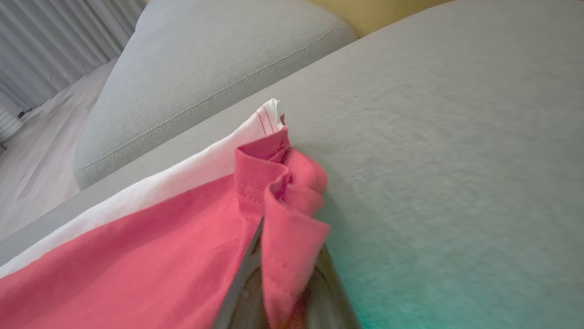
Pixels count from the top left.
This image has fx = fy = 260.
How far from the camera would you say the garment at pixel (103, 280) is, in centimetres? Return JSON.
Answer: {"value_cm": 13}
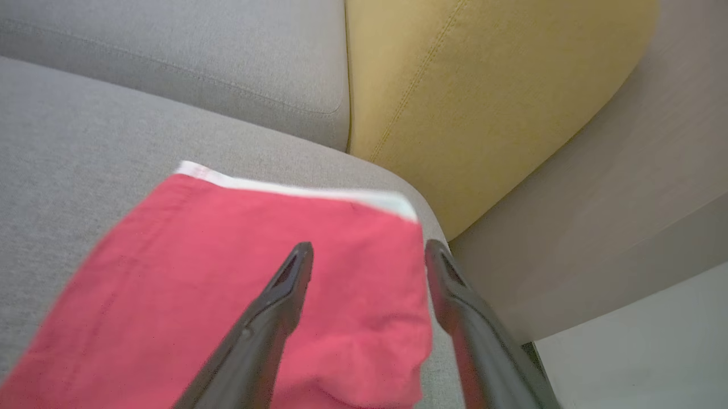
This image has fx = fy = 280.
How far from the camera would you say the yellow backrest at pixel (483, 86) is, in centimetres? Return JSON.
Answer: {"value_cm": 35}
